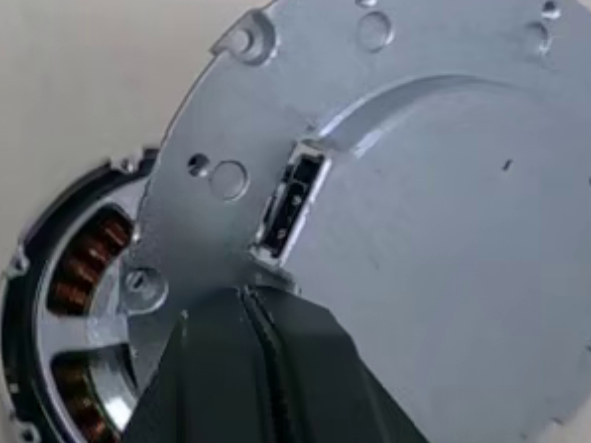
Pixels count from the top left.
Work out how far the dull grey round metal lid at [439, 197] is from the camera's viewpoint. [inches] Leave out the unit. 4.3
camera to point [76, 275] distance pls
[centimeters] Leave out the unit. 14.8
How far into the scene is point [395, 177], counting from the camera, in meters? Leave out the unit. 0.106
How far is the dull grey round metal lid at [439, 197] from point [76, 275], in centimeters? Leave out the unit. 7.3
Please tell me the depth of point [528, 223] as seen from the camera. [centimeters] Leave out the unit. 11.9
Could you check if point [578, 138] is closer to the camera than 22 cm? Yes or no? Yes.
